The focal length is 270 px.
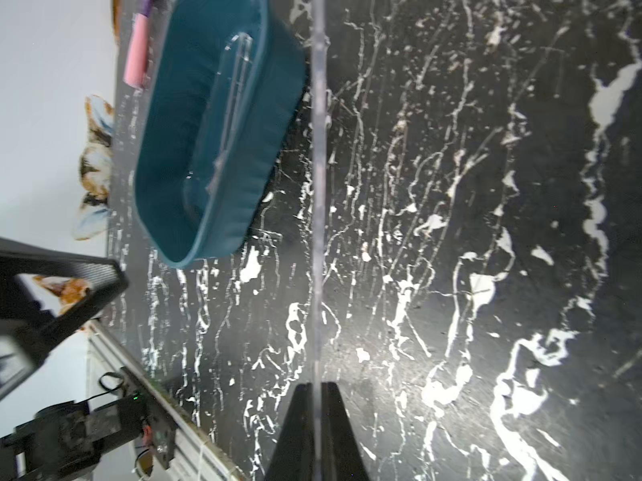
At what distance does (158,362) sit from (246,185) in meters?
0.353

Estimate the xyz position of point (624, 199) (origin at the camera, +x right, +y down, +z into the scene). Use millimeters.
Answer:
(152, -19, 138)

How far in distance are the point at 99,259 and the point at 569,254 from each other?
0.856 feet

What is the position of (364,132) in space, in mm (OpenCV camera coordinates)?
(35, -83, 223)

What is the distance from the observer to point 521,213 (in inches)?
6.36

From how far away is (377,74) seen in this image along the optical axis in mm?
217

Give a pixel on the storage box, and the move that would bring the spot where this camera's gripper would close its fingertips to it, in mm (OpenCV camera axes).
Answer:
[214, 137], offset (-140, -174, 248)

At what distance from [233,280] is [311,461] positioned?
0.276 metres

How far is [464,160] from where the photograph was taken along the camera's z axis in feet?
0.589

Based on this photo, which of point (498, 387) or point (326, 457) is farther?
point (498, 387)

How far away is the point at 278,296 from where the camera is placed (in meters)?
0.276

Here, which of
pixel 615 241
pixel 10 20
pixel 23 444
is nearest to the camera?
pixel 615 241

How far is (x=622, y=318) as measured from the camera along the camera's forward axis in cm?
13.7

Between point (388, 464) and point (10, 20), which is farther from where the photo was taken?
point (10, 20)

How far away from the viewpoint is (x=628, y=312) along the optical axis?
0.136m

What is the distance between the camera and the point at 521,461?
0.522 ft

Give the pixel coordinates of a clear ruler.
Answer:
[320,209]

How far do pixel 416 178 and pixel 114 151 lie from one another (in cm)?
63.3

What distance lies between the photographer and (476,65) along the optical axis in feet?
0.580
